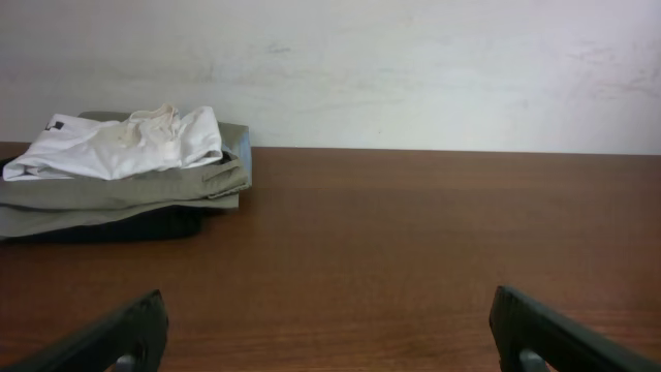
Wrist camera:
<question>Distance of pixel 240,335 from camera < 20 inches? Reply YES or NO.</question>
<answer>YES.</answer>
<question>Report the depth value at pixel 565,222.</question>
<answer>Around 457 millimetres.</answer>
